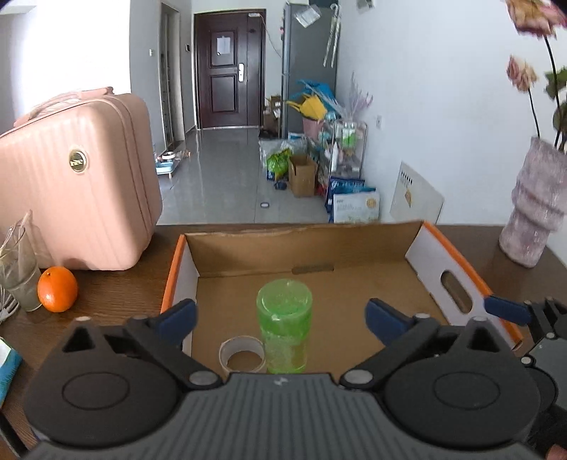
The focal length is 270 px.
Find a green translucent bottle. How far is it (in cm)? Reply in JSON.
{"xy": [284, 329], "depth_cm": 13.7}
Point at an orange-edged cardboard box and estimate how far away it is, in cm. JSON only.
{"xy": [301, 244], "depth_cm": 33.4}
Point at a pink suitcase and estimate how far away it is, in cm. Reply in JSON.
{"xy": [78, 184], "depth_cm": 23.8}
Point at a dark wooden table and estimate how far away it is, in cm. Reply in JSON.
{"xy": [117, 294], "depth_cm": 30.1}
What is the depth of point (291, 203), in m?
2.13
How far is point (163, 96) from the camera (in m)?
2.76
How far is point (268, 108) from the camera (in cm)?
385.8
